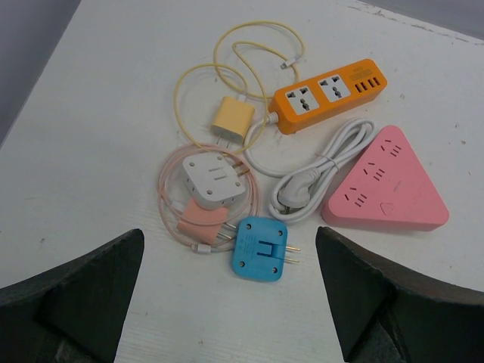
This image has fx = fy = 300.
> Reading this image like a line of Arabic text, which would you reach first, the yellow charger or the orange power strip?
the orange power strip
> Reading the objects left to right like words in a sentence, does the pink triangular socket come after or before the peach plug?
after
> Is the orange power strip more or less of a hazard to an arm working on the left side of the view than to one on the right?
less
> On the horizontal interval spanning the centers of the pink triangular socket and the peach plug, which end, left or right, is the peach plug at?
left
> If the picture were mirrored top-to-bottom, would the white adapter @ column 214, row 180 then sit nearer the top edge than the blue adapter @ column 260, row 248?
no
